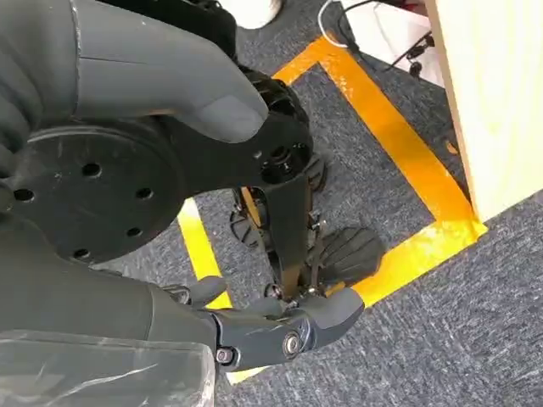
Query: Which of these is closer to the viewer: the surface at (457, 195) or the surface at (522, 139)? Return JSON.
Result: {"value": "surface at (522, 139)"}
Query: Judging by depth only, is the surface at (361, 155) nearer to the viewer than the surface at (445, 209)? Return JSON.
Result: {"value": false}
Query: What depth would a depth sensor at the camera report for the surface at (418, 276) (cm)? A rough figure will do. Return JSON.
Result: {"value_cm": 54}
